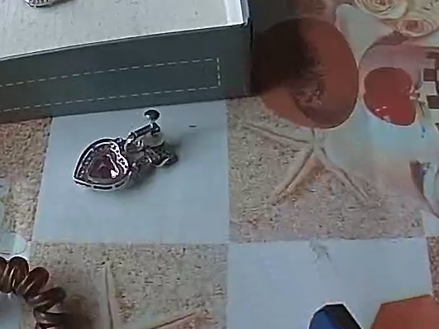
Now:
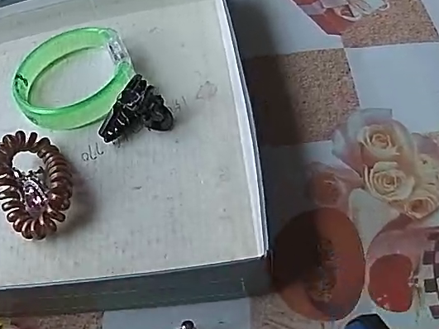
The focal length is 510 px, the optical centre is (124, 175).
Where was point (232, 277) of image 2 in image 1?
[206, 57]
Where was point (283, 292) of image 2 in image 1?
[266, 95]
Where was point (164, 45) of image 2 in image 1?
out of view
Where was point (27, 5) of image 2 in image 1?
out of view
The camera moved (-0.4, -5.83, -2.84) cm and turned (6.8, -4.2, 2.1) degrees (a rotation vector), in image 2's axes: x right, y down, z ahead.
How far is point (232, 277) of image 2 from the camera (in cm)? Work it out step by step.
Same point in image 1: (206, 57)
Lens distortion: small
Without the rotation = (206, 57) rotated by (-6.8, 4.2, -2.1) degrees = (240, 115)
Parallax in y = 115 - 277 = -162 px
Pixels from centre = 115 - 175 = -60 px
Depth = (focal length * move down - pixels from centre * move ahead) / parallax = (510 * (-5.83) - (-60) * (-2.84)) / (-162) = (-2973.3 - 170.4) / (-162) = -3143.7 / (-162) = 19.4 cm
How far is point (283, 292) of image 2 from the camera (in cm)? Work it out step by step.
Same point in image 1: (266, 95)
Lens distortion: too large to triangulate
Depth ≈ 20.2 cm
